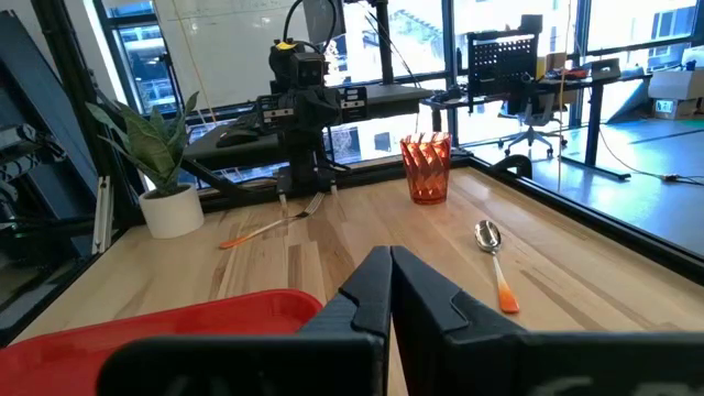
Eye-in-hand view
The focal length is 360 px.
Sanity check: how long is the cup really? Tell me briefly.
Roughly 12.3 cm.
Please work out how wide the cup is. Tell me briefly.
7.4 cm wide.
Estimate the true distance between the cup at (x=424, y=146) and the spoon at (x=487, y=234). Tell me briefly.
20.1 cm
